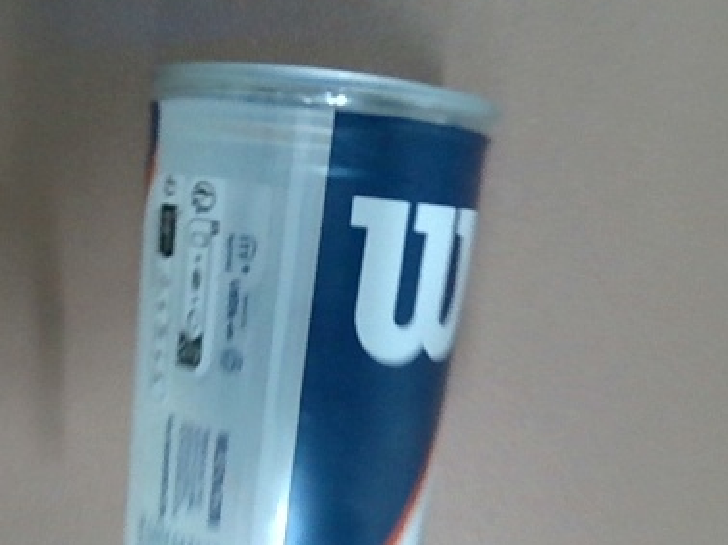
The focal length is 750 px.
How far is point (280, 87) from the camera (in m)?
0.137
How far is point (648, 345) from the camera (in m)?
0.205
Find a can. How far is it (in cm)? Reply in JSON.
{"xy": [278, 488], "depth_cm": 15.3}
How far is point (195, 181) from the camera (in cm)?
14.6
